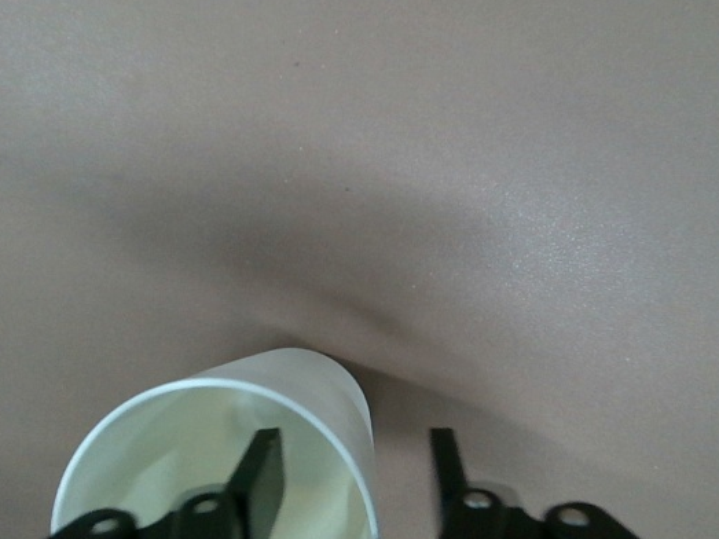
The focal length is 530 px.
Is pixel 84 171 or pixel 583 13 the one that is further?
pixel 84 171

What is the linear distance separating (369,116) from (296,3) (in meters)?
0.05

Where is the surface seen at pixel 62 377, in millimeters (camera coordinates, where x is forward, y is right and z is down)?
(210, -113, 41)

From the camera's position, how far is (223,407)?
7.79 inches

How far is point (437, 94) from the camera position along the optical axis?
18.6 cm

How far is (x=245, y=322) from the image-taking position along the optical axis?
0.656ft

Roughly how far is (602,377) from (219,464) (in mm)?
139

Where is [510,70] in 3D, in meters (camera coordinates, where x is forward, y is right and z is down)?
(0.183, 0.053, -0.070)

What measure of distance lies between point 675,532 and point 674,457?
0.092 feet

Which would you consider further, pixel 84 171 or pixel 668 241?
pixel 84 171

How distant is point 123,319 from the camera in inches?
8.09

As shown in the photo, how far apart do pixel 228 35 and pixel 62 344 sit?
0.13 m

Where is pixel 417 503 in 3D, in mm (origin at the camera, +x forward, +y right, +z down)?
(197, 22, 87)

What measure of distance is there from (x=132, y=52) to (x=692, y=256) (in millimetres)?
215

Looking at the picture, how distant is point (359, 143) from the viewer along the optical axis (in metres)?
0.19

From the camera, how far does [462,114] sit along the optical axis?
186 mm

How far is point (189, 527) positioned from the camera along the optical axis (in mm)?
110

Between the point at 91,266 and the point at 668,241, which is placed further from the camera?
the point at 91,266

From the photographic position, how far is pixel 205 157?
7.79 inches

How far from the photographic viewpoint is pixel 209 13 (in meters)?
0.19

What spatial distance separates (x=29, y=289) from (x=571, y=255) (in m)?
0.20
